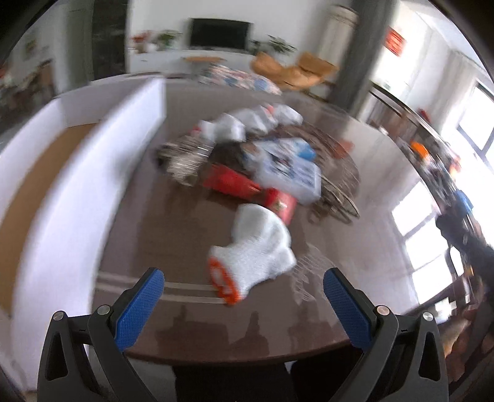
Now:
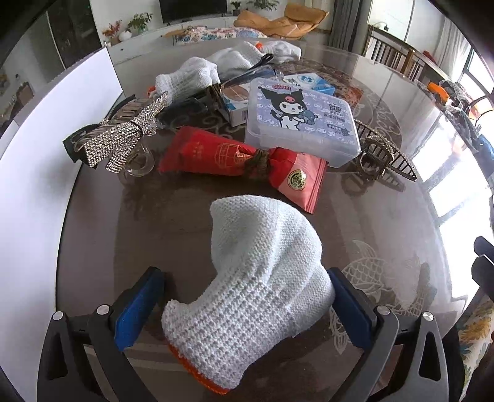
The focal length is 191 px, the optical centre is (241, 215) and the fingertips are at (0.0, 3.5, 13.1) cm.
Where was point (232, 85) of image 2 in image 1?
[250, 142]
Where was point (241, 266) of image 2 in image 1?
[255, 233]
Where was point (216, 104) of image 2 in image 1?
[238, 152]
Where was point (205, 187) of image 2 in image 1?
[225, 203]
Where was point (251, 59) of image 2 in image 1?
[264, 123]
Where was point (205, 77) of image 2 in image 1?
[236, 134]
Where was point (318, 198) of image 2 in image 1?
[291, 218]
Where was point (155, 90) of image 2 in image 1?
[201, 131]
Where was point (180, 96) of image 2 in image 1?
[219, 142]
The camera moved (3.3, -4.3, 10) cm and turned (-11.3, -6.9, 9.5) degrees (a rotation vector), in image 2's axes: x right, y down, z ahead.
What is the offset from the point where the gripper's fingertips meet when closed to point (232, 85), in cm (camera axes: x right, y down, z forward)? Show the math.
Same point in image 1: (250, 142)
Lens distortion: too large to triangulate
Depth ≈ 16.4 cm
Right of the camera ≈ -1.0 cm
Down from the camera ≈ -13.4 cm
Offset = (right, down, depth) − fingertips = (-1.0, -13.4, 16.4) − (0.0, 3.5, 13.1) = (-1.0, -16.9, 3.3) cm
Between the fingers? no
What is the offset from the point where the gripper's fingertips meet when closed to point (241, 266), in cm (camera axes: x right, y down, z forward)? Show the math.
Same point in image 1: (255, 233)
Lens distortion: small
Without the rotation = (255, 233) rotated by (11.3, 6.9, -9.5) degrees = (278, 191)
Disparity in y = 191 − 266 = -75 px
Pixels from centre = 191 − 215 = -24 px
Depth = (focal length × move down − pixels from centre × move ahead) / disparity = (191 × (-4.3) − (-24) × 10) / (-75) = (-821.3 − (-240)) / (-75) = -581.3 / (-75) = 7.8 cm
Right of the camera = (x − centre x) × depth / focal length = (241 − 241) × 7.8 / 191 = 0.0 cm
Down from the camera = (y − centre y) × depth / focal length = (266 − 215) × 7.8 / 191 = 2.1 cm
Offset = (right, down, depth) − fingertips = (0.0, 2.1, 7.8) − (0.0, 3.5, 13.1) = (0.0, -1.4, -5.3) cm
Between the fingers? no
